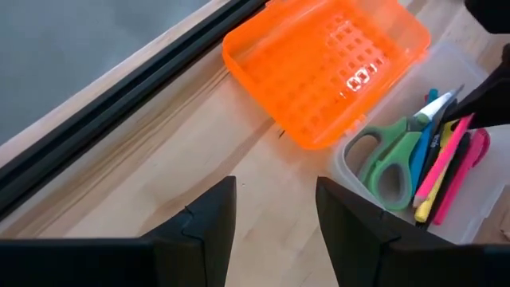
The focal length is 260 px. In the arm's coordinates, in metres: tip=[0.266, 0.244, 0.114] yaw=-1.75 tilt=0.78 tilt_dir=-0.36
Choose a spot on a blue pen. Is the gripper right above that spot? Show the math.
Blue pen: at (417, 159)
Where the gripper would land: (245, 222)
Offset right in the picture ≈ 0.163 m
Offset up in the picture ≈ 0.060 m
Picture right, in the arm's axes = (cos(yaw), sin(yaw)) = (cos(-1.75), sin(-1.75)) = (-0.178, -0.984)
Picture up, in the arm's axes = (-sin(yaw), cos(yaw)) = (0.984, -0.178)
Move = offset right · picture right + offset up · picture up = 0.163 · (-0.178, -0.984) + 0.060 · (0.984, -0.178) = (0.030, -0.171) m
New position = tip + move = (0.266, 0.244) + (0.030, -0.171) = (0.296, 0.073) m
Length of the move = √(0.030² + (-0.171)²) = 0.174 m
Lined up (within 0.02 m)? 0.174 ≥ 0.02, so no
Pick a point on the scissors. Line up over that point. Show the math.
Scissors: at (397, 136)
Where the gripper would land: (245, 222)
Offset right in the picture ≈ 0.143 m
Offset up in the picture ≈ 0.081 m
Picture right, in the arm's axes = (cos(yaw), sin(yaw)) = (cos(-1.75), sin(-1.75)) = (-0.178, -0.984)
Picture up, in the arm's axes = (-sin(yaw), cos(yaw)) = (0.984, -0.178)
Move = offset right · picture right + offset up · picture up = 0.143 · (-0.178, -0.984) + 0.081 · (0.984, -0.178) = (0.054, -0.155) m
New position = tip + move = (0.266, 0.244) + (0.054, -0.155) = (0.320, 0.089) m
Length of the move = √(0.054² + (-0.155)²) = 0.164 m
Lined up already (within 0.02 m)? 0.164 ≥ 0.02, so no
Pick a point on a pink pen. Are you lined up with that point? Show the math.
Pink pen: at (445, 155)
Where the gripper would land: (245, 222)
Offset right in the picture ≈ 0.190 m
Offset up in the picture ≈ 0.065 m
Picture right, in the arm's axes = (cos(yaw), sin(yaw)) = (cos(-1.75), sin(-1.75)) = (-0.178, -0.984)
Picture up, in the arm's axes = (-sin(yaw), cos(yaw)) = (0.984, -0.178)
Move = offset right · picture right + offset up · picture up = 0.190 · (-0.178, -0.984) + 0.065 · (0.984, -0.178) = (0.030, -0.199) m
New position = tip + move = (0.266, 0.244) + (0.030, -0.199) = (0.296, 0.045) m
Length of the move = √(0.030² + (-0.199)²) = 0.201 m
Lined up (within 0.02 m)? 0.201 ≥ 0.02, so no
